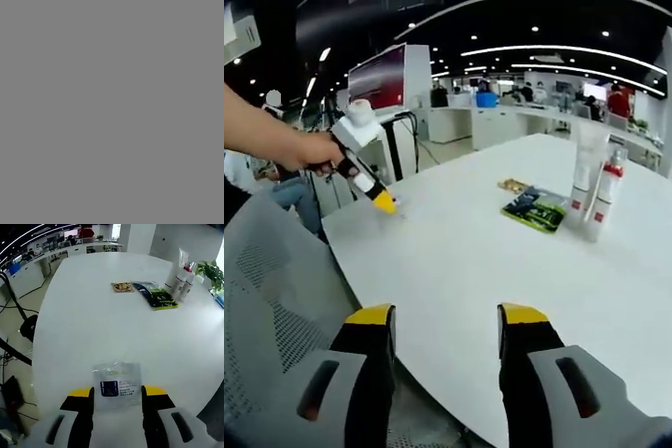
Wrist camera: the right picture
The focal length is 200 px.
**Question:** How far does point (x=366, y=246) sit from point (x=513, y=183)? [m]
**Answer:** around 0.363 metres

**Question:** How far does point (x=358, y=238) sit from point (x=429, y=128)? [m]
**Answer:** around 3.731 metres

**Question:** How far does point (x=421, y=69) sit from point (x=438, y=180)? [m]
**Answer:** around 4.500 metres

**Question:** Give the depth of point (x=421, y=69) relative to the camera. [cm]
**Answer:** around 344.0 centimetres

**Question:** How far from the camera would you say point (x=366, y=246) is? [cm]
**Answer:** around 32.4 centimetres

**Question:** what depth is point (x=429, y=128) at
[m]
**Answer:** around 3.548 metres

